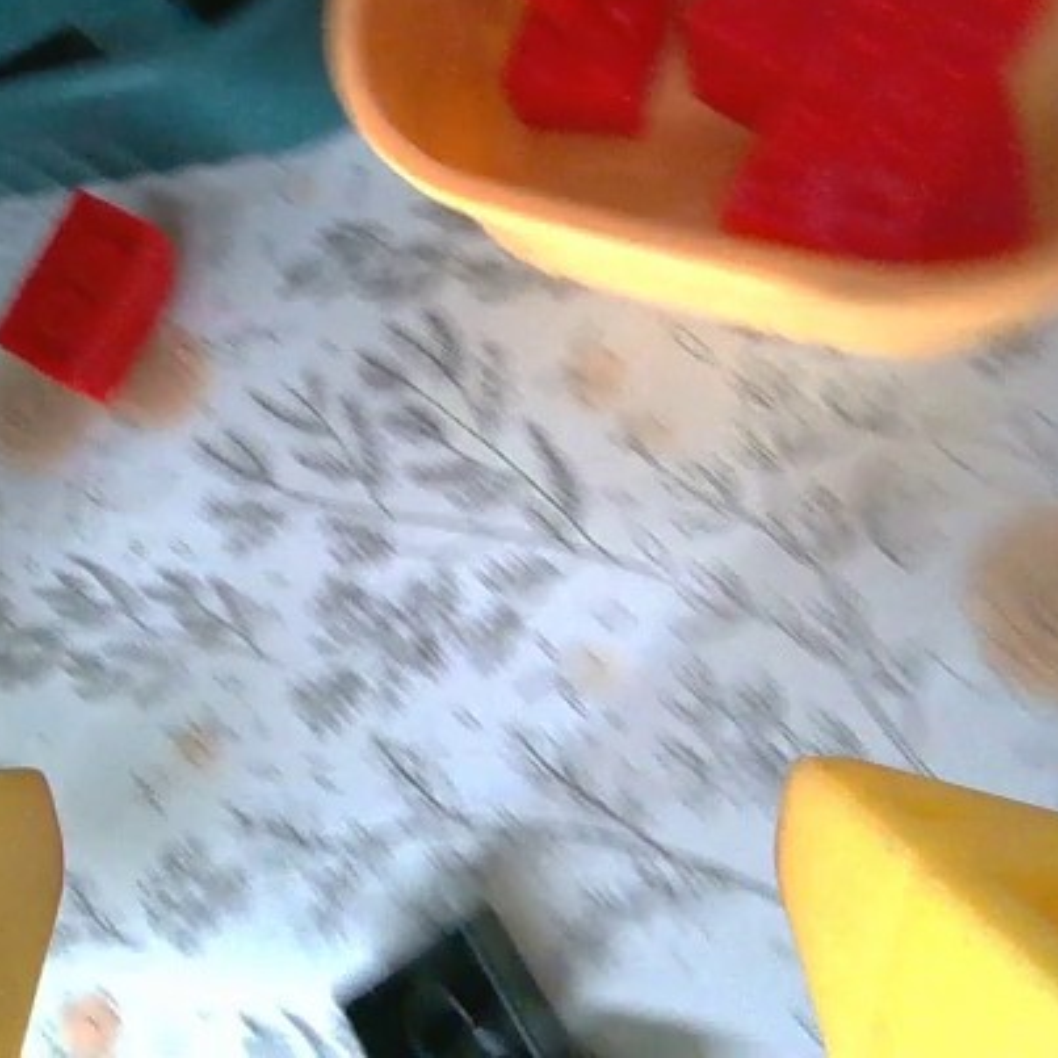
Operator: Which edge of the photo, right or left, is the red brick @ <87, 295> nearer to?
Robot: left
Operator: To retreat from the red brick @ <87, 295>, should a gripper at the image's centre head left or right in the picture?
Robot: right
